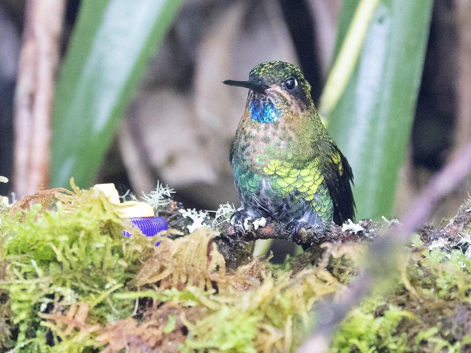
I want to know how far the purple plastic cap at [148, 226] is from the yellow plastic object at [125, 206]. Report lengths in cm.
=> I get 1.8 centimeters.
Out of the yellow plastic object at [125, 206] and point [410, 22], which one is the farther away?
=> Probably point [410, 22].
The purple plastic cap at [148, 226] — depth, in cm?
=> Depth: 31.5 centimeters.
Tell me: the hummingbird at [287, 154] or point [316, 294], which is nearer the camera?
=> The nearer one is point [316, 294].
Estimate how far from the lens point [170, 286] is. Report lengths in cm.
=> Around 28.7 centimeters.
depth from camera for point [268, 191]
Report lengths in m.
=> Looks like 0.348 meters.
